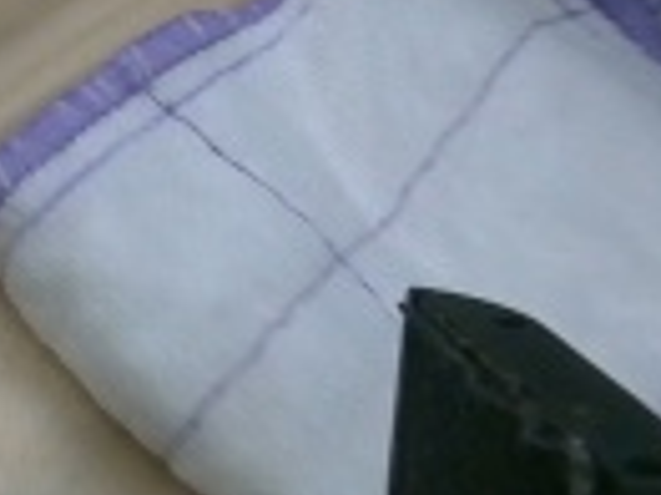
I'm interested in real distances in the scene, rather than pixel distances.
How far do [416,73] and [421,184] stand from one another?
0.81 inches

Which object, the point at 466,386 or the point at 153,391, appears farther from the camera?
the point at 153,391

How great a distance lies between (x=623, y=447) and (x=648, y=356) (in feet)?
0.32

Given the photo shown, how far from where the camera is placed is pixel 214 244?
5.95 inches

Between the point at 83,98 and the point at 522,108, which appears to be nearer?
the point at 83,98

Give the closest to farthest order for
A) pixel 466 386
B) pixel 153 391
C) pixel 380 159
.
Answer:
pixel 466 386
pixel 153 391
pixel 380 159

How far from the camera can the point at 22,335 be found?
5.81 inches

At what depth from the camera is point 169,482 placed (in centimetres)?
14.3

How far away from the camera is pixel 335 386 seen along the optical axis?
0.488 feet

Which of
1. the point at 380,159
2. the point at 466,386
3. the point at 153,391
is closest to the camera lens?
the point at 466,386

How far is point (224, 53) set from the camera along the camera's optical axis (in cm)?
17.0

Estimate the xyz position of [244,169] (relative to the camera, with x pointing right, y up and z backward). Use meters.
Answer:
(-0.013, 0.011, -0.160)

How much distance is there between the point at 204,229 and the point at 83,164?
19mm

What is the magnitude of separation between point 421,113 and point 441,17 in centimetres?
2.0

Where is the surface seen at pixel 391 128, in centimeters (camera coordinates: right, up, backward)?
(0.8, 1.8, -17.8)

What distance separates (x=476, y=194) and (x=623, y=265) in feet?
0.08

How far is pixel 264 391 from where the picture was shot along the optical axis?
0.14 metres

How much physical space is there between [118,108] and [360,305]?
0.04 meters

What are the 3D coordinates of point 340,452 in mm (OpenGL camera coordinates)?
(1, -26, -145)

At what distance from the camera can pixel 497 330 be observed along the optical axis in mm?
95

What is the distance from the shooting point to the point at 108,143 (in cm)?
15.1

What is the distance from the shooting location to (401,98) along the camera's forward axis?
181mm
